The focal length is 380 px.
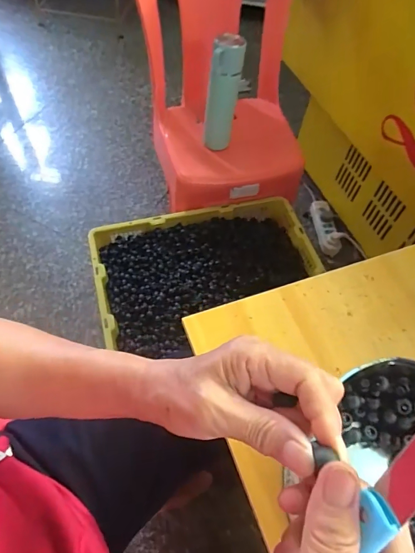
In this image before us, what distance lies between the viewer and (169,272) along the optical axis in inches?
32.53

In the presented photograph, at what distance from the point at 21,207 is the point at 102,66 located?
0.772 meters

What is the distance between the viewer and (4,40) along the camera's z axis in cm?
166.0

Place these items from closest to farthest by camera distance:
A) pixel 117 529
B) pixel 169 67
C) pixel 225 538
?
pixel 117 529, pixel 225 538, pixel 169 67

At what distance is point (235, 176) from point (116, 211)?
19.34 inches

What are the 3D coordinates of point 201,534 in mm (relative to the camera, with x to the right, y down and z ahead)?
(-13, 516, 766)

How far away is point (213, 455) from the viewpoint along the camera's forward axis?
18.94 inches

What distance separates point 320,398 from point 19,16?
2.113m

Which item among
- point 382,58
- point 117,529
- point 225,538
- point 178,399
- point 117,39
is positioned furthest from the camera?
point 117,39

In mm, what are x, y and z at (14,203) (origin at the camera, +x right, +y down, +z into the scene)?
(-578, -218, 1147)

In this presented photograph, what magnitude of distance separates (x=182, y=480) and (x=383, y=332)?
0.306 m

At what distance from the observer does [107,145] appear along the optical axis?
52.69 inches

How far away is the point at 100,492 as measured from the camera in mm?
454

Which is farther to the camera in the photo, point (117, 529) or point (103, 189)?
point (103, 189)

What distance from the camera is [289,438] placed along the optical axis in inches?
7.96

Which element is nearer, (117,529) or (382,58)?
(117,529)

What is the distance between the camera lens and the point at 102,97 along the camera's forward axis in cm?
145.1

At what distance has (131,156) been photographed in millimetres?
1305

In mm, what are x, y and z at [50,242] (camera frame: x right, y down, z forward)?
(-452, -97, 1099)

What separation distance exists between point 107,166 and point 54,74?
561mm

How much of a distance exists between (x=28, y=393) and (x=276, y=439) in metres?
0.195

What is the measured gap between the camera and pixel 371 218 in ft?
3.436
